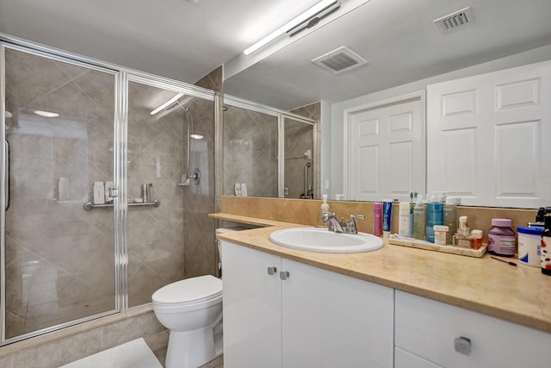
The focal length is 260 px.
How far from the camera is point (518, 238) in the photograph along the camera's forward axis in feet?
2.72

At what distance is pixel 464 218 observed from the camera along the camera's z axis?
3.14 feet

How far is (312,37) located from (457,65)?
0.91 meters

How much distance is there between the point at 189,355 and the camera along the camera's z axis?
5.02 feet

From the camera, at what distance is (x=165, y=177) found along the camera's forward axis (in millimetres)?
2523

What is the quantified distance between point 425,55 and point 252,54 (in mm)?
1304

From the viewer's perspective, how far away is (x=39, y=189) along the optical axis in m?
1.92

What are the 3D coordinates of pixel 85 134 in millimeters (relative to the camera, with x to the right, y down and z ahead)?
(-1562, -404, 2117)

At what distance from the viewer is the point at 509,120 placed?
0.93 metres

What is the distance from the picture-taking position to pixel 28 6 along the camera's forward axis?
1611 mm

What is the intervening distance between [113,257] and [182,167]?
3.18 feet

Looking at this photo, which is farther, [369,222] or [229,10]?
[229,10]

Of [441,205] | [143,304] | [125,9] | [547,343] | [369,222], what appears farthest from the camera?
[143,304]

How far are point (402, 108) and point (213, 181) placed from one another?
65.5 inches

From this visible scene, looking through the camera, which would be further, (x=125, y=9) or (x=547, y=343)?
(x=125, y=9)

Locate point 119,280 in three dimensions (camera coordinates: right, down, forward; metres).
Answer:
(-1.24, 0.76, 2.04)

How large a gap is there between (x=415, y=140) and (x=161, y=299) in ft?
5.15

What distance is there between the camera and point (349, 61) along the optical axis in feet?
4.81

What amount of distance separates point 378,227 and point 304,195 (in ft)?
1.80

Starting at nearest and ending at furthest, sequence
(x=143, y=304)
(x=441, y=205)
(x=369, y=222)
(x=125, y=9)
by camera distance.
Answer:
1. (x=441, y=205)
2. (x=369, y=222)
3. (x=125, y=9)
4. (x=143, y=304)

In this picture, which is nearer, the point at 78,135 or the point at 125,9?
the point at 125,9

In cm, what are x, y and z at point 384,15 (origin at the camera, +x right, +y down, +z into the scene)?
(57, -89, 135)

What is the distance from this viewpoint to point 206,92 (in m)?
2.40
